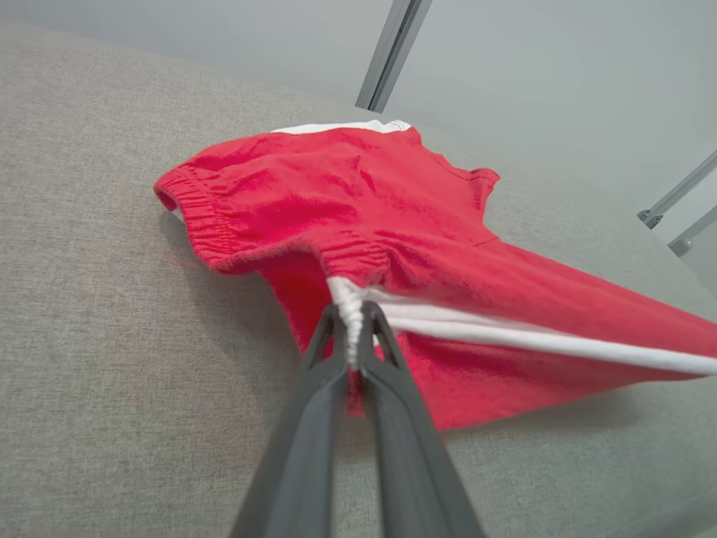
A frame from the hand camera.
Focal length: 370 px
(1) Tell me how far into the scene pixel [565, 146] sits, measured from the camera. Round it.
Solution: Somewhere near 37 in.
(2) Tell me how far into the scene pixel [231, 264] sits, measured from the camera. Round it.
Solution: Somewhere near 7 in.
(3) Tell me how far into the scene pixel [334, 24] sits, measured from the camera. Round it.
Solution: Somewhere near 26 in.
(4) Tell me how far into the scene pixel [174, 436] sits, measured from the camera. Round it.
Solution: Somewhere near 6 in.
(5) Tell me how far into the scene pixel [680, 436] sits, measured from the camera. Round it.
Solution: Somewhere near 11 in.
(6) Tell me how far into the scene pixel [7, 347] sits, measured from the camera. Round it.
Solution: Somewhere near 6 in.
